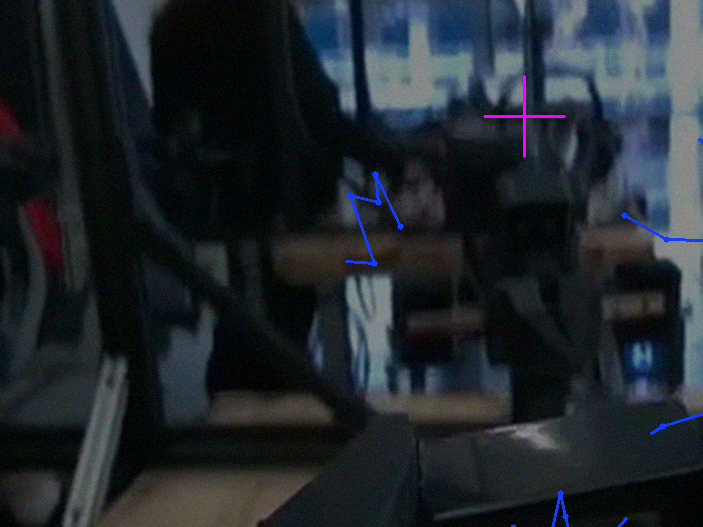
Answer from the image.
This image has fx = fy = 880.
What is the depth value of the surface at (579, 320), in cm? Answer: 51.3
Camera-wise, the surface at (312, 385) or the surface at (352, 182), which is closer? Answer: surface at (312, 385)
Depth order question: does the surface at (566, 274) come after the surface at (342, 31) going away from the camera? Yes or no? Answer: No
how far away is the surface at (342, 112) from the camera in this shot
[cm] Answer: 200.2
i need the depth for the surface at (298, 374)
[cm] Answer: 78.9
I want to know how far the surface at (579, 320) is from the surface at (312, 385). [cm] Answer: 33.2
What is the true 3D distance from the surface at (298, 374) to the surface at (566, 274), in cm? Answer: 31.9
